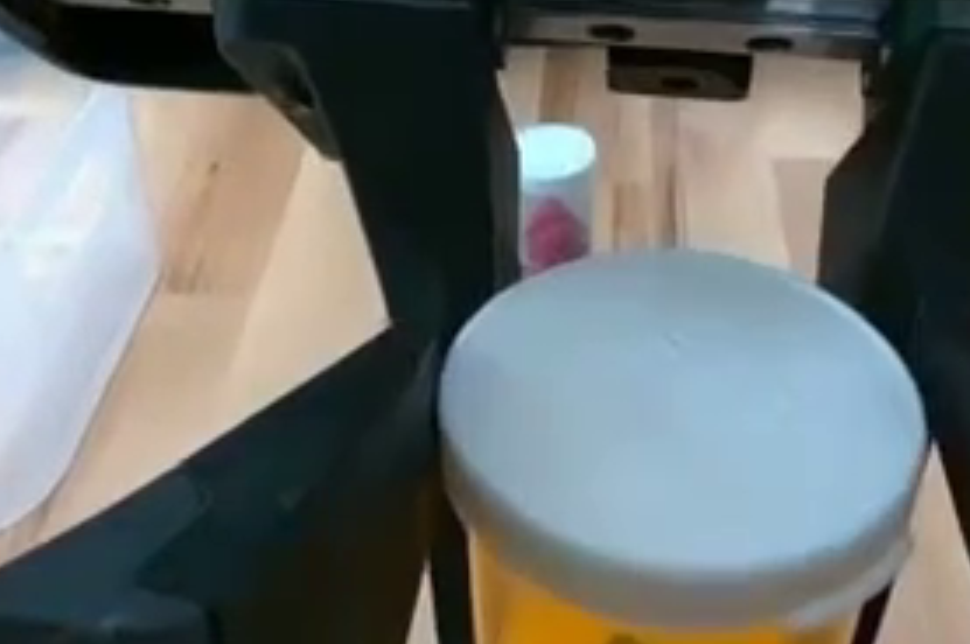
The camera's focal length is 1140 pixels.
Query: Let me know whether the white cap near [677, 397] exceeds 7 cm in width.
Result: No
